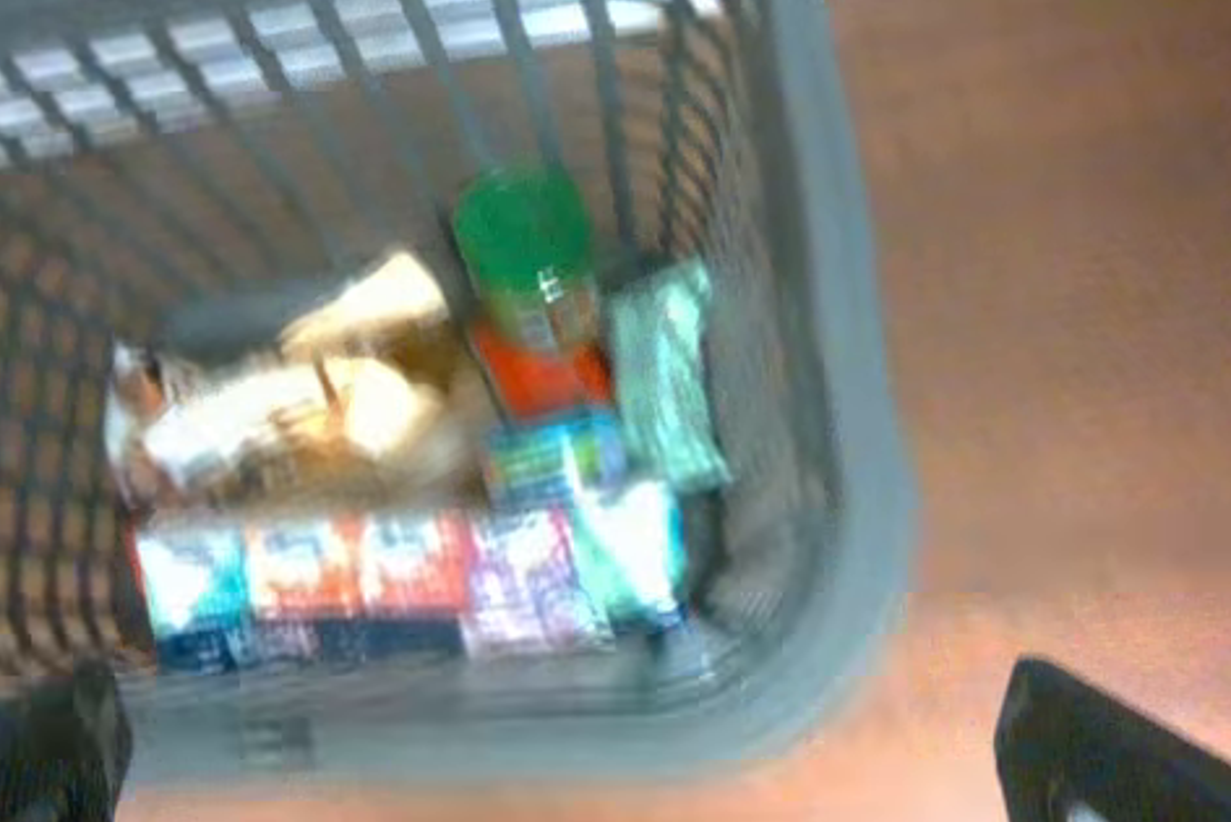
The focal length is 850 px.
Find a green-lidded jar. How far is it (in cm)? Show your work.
Position in the image: (517, 220)
Opposite edges: (517, 171), (534, 348)
Size in pixels = sqrt((534 - 517)**2 + (348 - 171)**2) = 178 px
Actual size ~ 9.3 cm
Depth = focal length * actual size / size in pixels = 850 * 9.3 / 178 = 44.4 cm
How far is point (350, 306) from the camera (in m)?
0.52
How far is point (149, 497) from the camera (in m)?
0.49
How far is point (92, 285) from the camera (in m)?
0.50
